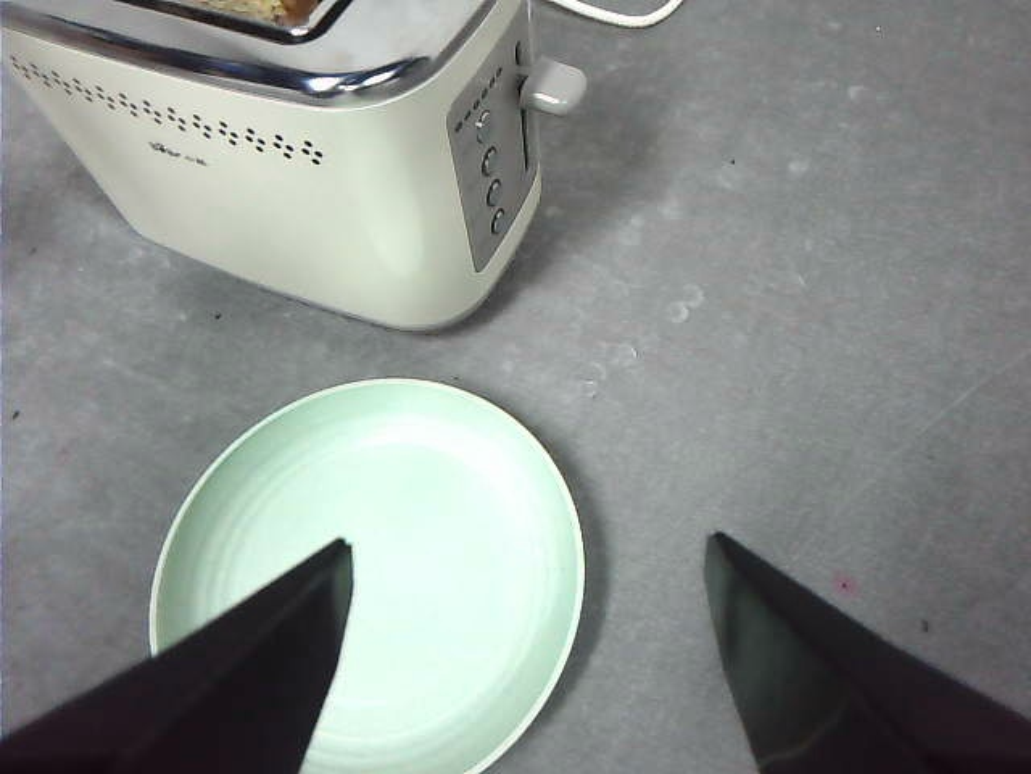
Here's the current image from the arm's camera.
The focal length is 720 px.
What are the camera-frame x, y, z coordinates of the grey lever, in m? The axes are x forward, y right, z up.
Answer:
(0.347, 0.013, 0.143)
